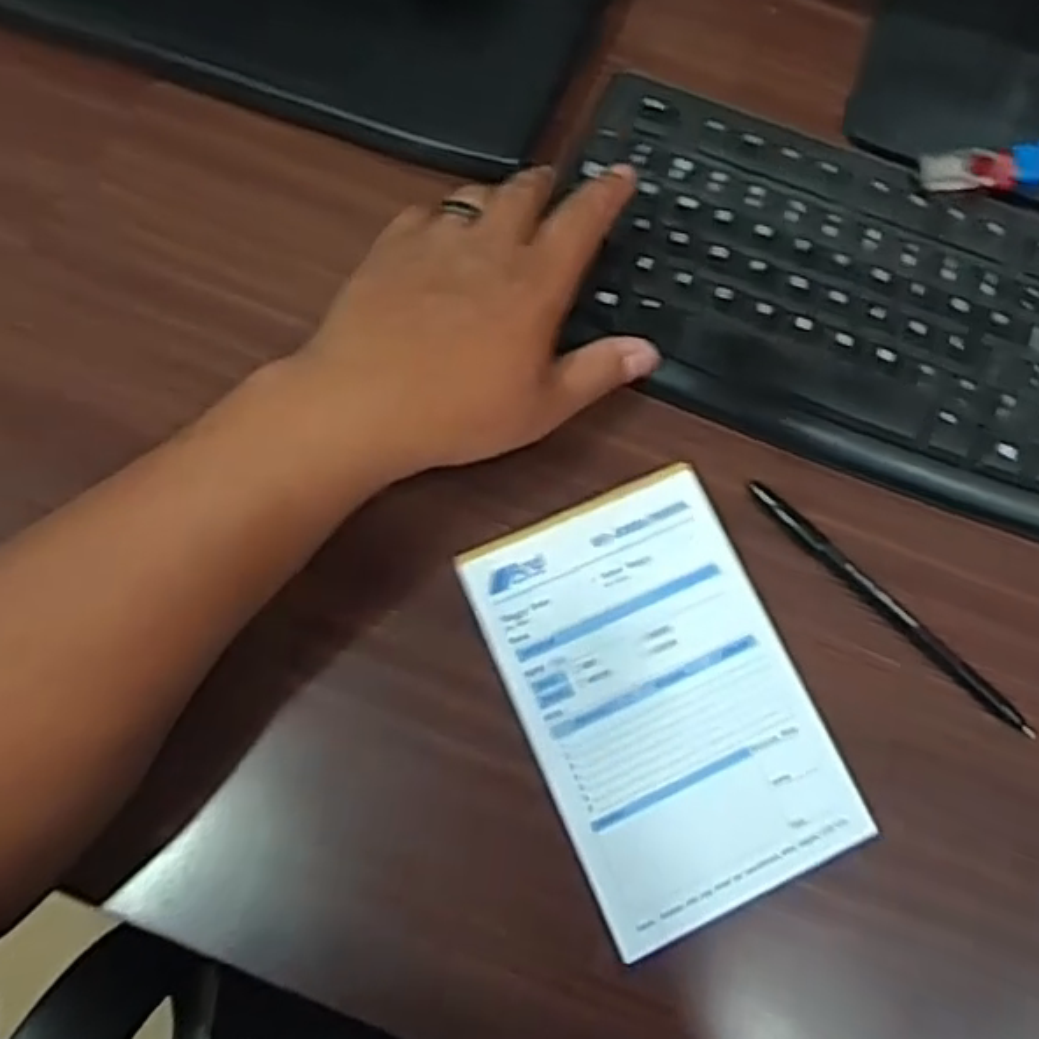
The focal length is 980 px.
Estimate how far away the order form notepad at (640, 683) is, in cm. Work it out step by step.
Edges: (579, 503), (753, 900)
Physical size across the line of sight ≈ 17.2 cm
Size in pixels = √((753 - 579)² + (900 - 503)²) = 433 px
Depth = focal length · physical size / size in pixels = 980 · 17.2 / 433 = 38.9 cm
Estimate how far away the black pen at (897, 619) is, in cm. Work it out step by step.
Edges: (748, 482), (1036, 736)
Physical size across the line of sight ≈ 15.9 cm
Size in pixels = √((1036 - 748)² + (736 - 482)²) = 384 px
Depth = focal length · physical size / size in pixels = 980 · 15.9 / 384 = 40.6 cm
